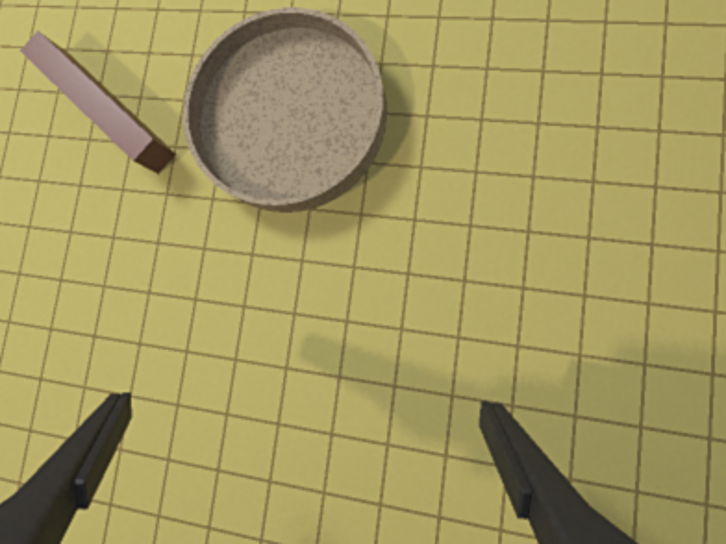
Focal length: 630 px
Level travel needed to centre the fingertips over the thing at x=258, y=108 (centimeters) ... 9
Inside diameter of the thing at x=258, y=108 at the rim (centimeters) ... 6
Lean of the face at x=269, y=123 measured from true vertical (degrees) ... 90
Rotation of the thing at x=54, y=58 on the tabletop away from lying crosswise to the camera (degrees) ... 42
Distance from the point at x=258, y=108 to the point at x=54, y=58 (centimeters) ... 7
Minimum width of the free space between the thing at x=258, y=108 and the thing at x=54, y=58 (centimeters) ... 1
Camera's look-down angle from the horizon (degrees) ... 80
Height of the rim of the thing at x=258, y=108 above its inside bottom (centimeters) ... 1
